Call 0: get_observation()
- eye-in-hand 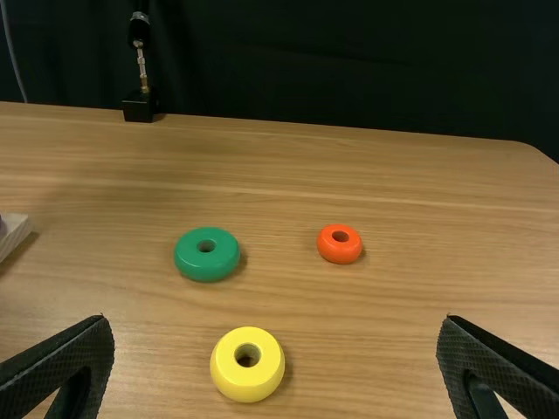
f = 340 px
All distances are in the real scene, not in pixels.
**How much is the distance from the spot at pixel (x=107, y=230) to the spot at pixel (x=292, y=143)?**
About 0.31 m apart.

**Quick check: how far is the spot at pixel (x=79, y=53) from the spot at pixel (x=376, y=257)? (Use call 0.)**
My estimate is 0.68 m.

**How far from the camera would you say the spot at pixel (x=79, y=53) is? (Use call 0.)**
It's 0.66 m away.

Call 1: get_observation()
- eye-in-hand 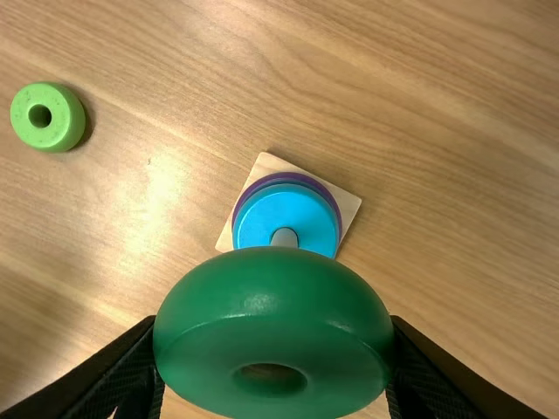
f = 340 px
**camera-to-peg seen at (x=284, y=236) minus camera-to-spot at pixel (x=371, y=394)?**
0.10 m behind.

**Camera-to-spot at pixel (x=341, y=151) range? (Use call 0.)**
About 0.53 m from the camera.

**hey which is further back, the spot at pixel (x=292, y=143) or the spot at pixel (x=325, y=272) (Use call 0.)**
The farther one is the spot at pixel (x=292, y=143).

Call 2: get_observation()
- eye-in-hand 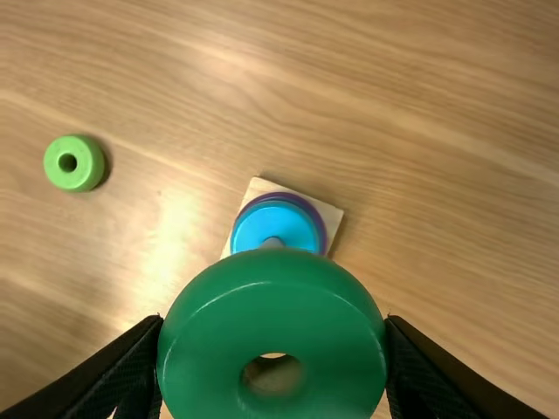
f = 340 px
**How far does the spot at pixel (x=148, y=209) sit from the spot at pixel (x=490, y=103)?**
0.32 m

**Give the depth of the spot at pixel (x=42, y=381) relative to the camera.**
It's 0.34 m away.

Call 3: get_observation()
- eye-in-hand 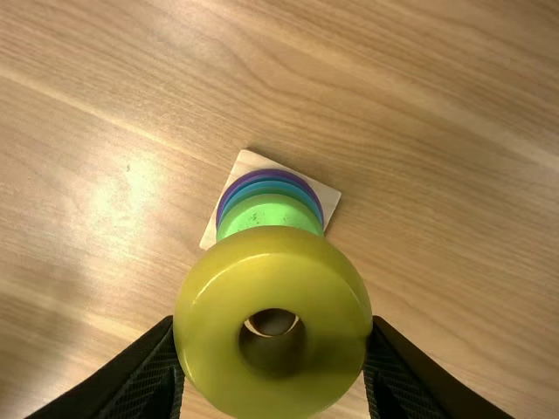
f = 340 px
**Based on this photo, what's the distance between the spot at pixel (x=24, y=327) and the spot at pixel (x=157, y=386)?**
I'd say 0.29 m.

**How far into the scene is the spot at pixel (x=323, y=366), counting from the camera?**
Approximately 0.09 m.

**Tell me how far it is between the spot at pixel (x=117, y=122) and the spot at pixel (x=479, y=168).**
It comes to 0.30 m.

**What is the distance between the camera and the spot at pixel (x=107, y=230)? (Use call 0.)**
Roughly 0.34 m from the viewpoint.

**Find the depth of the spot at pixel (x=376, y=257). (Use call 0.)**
Approximately 0.34 m.

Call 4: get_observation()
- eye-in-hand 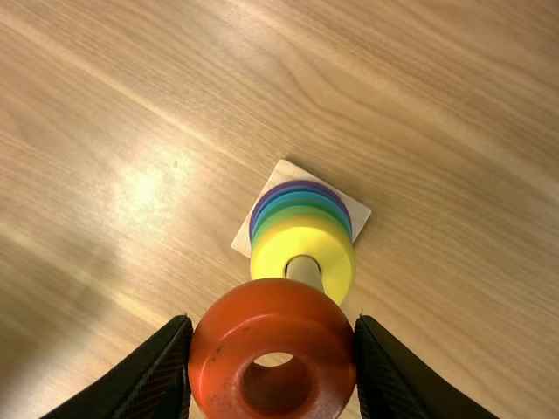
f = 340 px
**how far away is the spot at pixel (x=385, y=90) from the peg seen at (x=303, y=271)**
About 0.19 m.

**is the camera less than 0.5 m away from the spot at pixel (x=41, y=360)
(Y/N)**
Y.

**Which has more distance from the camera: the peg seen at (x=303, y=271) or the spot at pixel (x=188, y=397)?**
It's the peg seen at (x=303, y=271).

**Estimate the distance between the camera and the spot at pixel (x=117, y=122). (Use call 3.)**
Roughly 0.26 m.

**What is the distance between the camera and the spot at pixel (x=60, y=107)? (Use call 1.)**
Maybe 0.25 m.

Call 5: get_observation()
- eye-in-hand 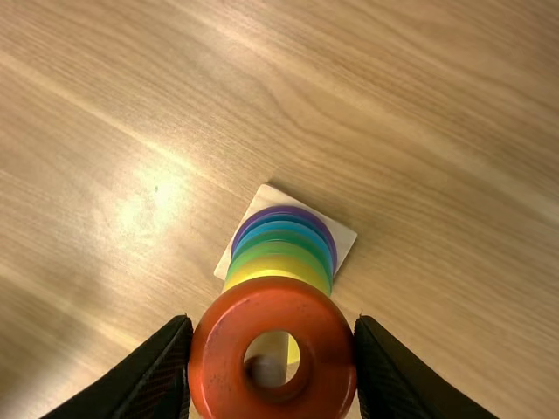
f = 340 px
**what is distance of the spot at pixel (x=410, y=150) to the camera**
It's 0.27 m away.

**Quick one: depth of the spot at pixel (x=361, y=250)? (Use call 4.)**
Looks like 0.29 m.

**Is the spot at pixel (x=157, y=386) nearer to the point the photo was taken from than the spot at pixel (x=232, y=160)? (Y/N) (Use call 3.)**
Y.

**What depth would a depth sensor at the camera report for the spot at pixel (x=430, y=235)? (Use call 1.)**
Looks like 0.27 m.

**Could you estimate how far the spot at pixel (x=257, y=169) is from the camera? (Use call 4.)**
About 0.29 m.

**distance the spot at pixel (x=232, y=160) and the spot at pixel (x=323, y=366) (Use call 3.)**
Around 0.21 m.

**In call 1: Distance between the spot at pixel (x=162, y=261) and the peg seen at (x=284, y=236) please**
0.14 m or so.

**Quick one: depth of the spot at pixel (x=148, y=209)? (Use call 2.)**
About 0.32 m.

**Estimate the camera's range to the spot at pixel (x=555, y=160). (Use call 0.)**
Looks like 0.73 m.

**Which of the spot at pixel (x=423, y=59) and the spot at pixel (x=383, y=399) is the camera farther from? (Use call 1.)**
The spot at pixel (x=383, y=399) is the farther one.

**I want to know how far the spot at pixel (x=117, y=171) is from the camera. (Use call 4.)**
The depth is 0.29 m.

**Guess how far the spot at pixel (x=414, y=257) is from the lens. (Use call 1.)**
That's 0.27 m.

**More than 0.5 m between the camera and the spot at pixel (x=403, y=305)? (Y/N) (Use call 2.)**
N.

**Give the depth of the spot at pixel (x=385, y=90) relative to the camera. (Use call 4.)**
The depth is 0.27 m.

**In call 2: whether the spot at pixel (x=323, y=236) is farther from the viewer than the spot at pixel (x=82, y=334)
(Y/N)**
N.

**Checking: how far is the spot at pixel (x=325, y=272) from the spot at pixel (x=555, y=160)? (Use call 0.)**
Around 0.73 m.

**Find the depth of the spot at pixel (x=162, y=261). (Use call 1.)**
The camera is 0.28 m from the spot at pixel (x=162, y=261).

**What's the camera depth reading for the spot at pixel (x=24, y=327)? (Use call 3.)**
Close to 0.29 m.

